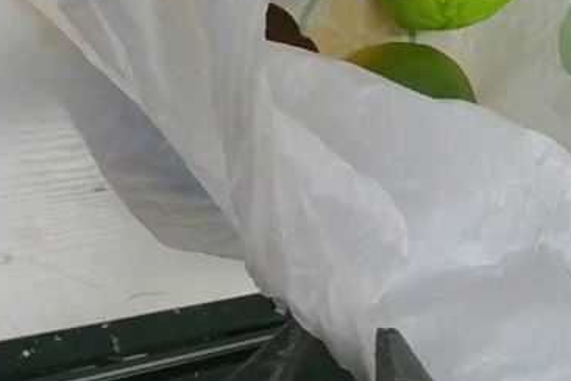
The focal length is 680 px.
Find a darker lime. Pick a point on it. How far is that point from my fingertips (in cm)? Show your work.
Where the fingertips would meet: pixel (342, 338), depth ≈ 14.9 cm
Darker lime: pixel (417, 69), depth ≈ 29.6 cm
Forward = object depth − fingertip depth = 29.6 − 14.9 = 14.7 cm
Right of the fingertips ≈ 2.8 cm
Down from the fingertips ≈ -10.1 cm
Straight-line distance = √(forward² + right² + down²) = √(14.7² + 2.8² + (-10.1)²) = 18.1 cm
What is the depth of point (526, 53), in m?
0.319
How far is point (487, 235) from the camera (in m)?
0.178
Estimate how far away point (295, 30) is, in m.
0.294
